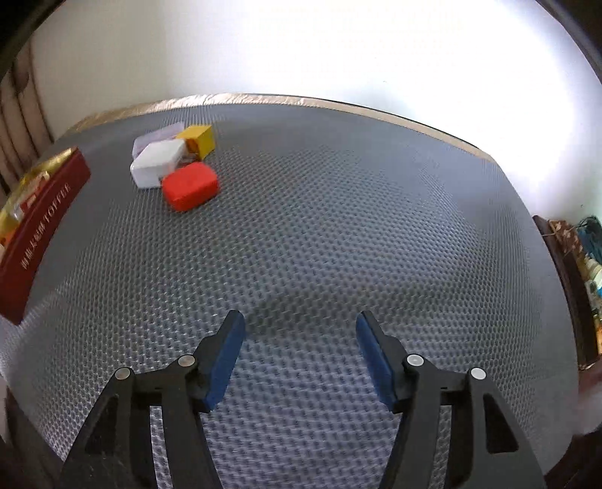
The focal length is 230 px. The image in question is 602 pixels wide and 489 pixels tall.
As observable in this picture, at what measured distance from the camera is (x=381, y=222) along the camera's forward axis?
192mm

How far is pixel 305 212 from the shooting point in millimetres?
191

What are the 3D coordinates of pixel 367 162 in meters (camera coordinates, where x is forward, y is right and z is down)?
(0.244, 0.076, -0.107)

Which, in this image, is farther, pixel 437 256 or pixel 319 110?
pixel 319 110

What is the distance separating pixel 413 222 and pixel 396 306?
9.0 centimetres

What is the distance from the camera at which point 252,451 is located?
9.2 cm

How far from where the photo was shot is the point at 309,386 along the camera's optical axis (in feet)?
0.386

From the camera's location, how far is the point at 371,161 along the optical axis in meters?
0.247

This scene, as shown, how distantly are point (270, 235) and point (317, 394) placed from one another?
115 millimetres

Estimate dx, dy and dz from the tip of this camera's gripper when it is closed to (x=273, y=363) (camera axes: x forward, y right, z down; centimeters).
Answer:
(-0.6, -1.7, 2.6)

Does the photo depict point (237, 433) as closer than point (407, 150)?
Yes

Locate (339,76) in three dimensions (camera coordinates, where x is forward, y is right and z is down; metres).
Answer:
(0.323, 0.069, -0.322)

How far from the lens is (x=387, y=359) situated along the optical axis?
3.00 inches

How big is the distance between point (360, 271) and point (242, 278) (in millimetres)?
83

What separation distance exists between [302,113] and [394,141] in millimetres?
145

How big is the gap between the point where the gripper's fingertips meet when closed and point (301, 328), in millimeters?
11

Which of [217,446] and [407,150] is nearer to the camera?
[217,446]

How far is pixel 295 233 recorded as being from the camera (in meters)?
0.177

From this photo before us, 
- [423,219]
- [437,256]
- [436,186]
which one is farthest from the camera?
[436,186]

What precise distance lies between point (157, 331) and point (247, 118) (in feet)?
0.983

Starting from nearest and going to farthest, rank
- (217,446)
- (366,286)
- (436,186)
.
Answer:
(217,446)
(366,286)
(436,186)

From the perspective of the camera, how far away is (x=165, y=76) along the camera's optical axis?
31.8cm

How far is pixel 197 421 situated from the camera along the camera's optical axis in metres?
0.050

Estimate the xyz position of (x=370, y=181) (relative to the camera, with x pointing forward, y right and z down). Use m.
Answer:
(0.223, 0.072, -0.075)

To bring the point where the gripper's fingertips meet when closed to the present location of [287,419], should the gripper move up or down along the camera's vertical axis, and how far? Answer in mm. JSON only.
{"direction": "down", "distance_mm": 55}

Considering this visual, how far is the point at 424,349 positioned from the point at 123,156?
0.406m

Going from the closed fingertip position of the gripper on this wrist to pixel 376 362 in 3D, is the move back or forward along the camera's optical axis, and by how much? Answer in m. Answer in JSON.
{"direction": "back", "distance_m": 0.047}
